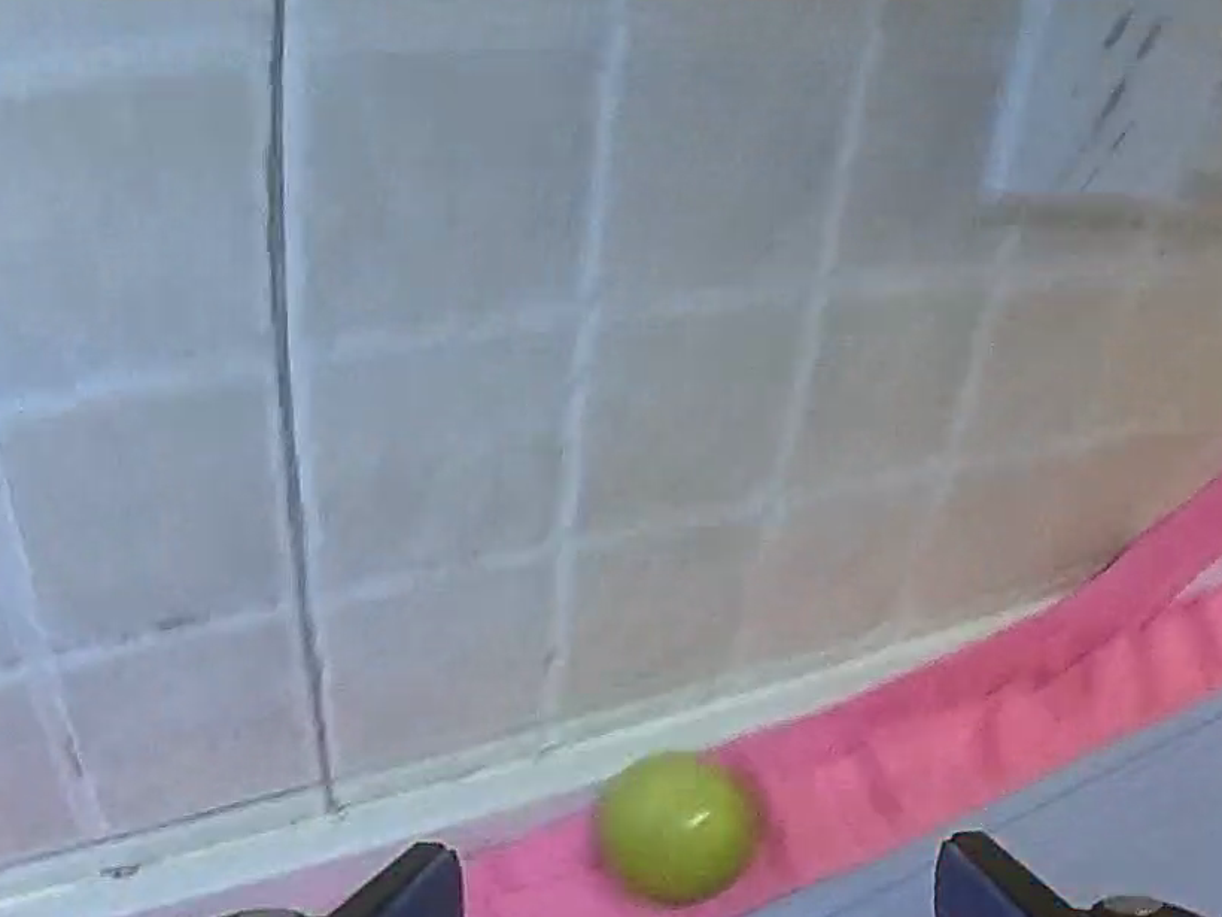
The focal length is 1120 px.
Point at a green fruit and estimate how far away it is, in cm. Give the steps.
Location: (675, 816)
Edge pixels: (621, 881), (732, 770)
Apparent size = √((732 − 621)² + (881 − 770)²) = 157 px
Real size ≈ 5.2 cm
Depth = focal length × real size / apparent size = 1120 × 5.2 / 157 = 37.1 cm
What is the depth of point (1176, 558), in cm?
50.7
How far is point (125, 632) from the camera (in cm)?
27.0
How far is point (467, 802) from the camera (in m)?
0.363
